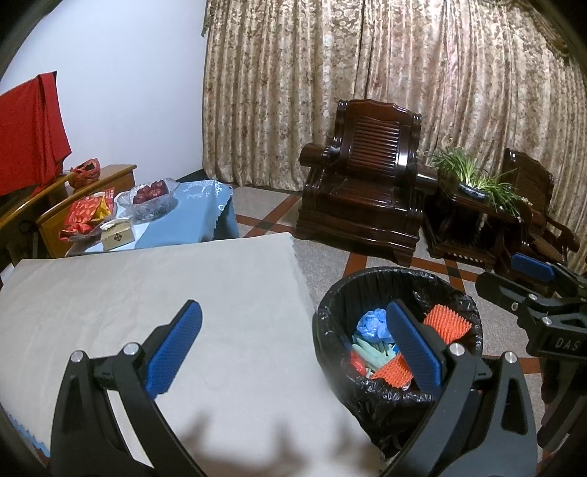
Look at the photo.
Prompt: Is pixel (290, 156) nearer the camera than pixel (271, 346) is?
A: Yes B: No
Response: B

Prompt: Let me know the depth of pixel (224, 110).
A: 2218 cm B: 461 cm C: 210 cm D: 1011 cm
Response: C

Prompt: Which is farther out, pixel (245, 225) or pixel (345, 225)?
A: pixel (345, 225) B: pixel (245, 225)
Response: B

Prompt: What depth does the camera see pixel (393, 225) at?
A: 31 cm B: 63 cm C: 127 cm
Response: C

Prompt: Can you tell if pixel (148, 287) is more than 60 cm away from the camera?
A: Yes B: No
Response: B

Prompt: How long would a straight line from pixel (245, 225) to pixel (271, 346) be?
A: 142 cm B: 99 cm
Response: A

